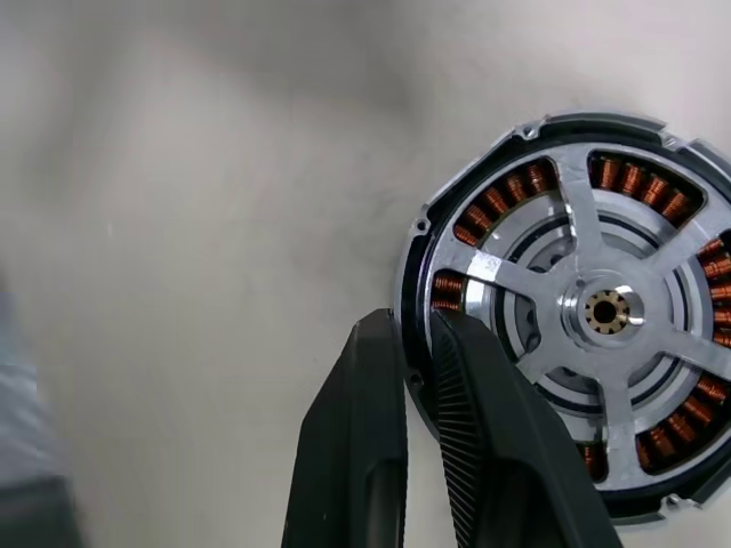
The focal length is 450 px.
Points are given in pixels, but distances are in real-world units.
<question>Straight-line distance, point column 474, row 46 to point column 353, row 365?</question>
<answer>About 0.118m.</answer>
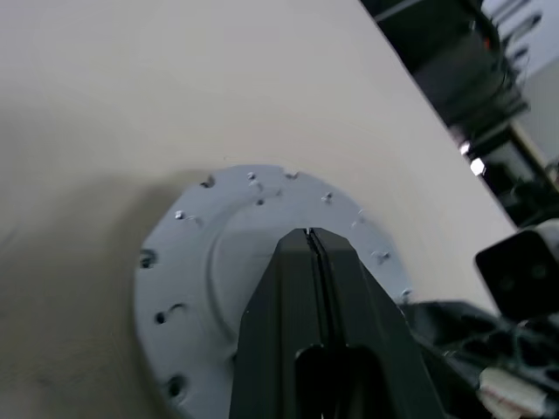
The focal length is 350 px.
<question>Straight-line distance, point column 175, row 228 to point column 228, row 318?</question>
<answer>About 0.032m.</answer>
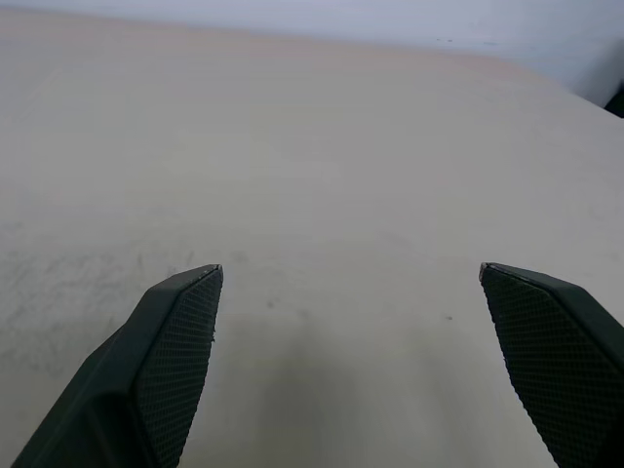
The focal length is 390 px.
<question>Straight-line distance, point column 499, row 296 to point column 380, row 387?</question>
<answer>About 0.056m.</answer>
